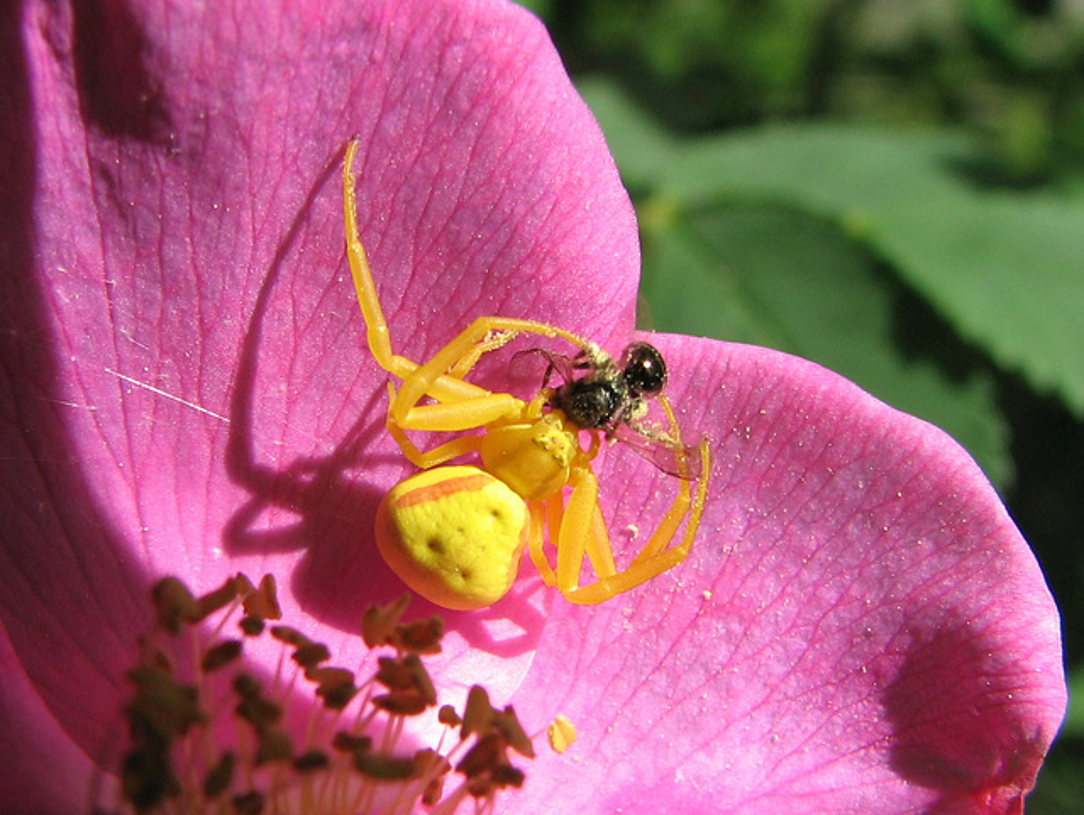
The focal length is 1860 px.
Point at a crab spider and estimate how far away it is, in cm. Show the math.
Location: (515, 461)
Edges: (342, 197), (641, 583)
Size in pixels = sqrt((641 - 342)**2 + (583 - 197)**2) = 488 px
Real size ~ 1.8 cm
Depth = focal length * real size / size in pixels = 1860 * 1.8 / 488 = 6.9 cm
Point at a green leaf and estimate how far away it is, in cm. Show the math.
Location: (808, 310)
Edges: (646, 219), (1005, 426)
Size in pixels = sqrt((1005 - 646)**2 + (426 - 219)**2) = 414 px
Real size ~ 2.3 cm
Depth = focal length * real size / size in pixels = 1860 * 2.3 / 414 = 10.3 cm
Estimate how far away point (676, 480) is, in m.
0.07
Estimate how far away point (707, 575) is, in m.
0.07
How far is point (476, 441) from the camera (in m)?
0.07
